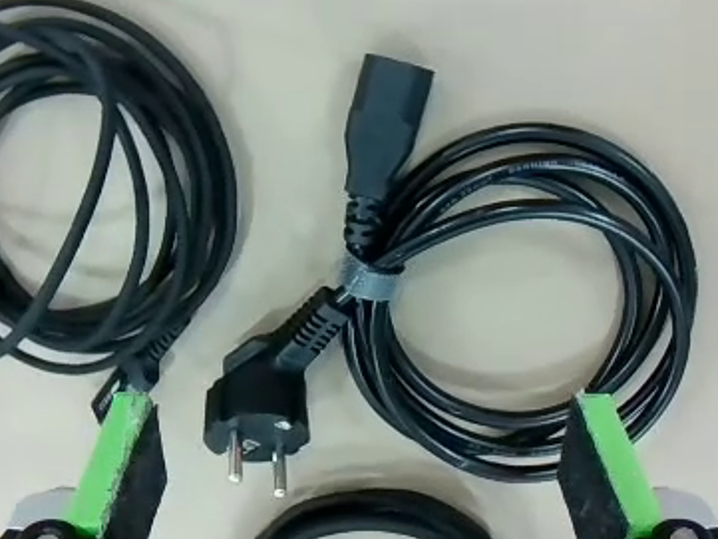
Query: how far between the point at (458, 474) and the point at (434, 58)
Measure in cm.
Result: 16.2 centimetres or so.
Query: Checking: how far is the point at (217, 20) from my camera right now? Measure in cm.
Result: Somewhere near 22.8 centimetres.
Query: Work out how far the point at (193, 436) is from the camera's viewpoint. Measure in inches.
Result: I'd estimate 11.1 inches.
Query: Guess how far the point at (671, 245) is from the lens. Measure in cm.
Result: Looks like 24.1 centimetres.
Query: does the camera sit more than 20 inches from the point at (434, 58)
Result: Nope
